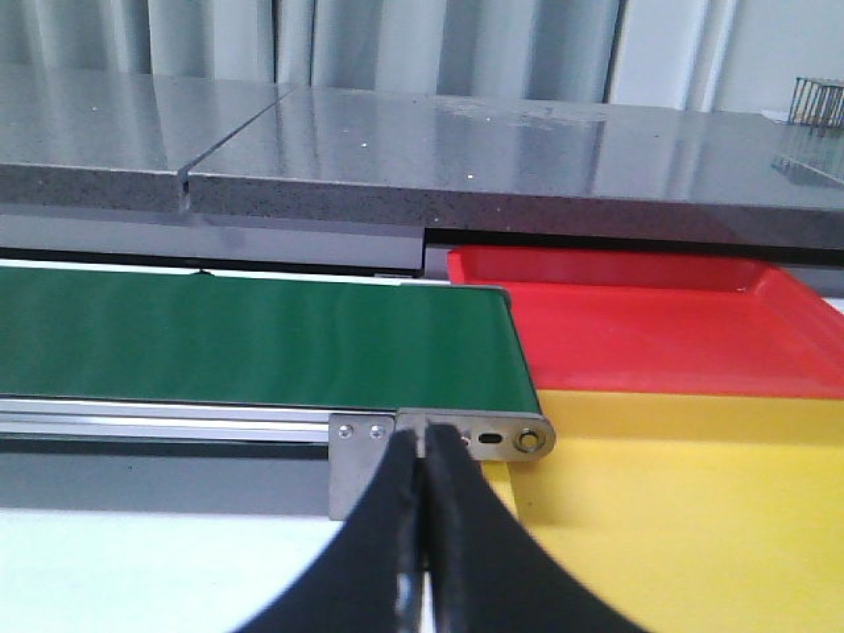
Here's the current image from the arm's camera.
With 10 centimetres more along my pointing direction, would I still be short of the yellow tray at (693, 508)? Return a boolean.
True
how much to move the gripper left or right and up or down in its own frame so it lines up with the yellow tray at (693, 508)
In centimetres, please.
Right: 15.0 centimetres and down: 16.7 centimetres.
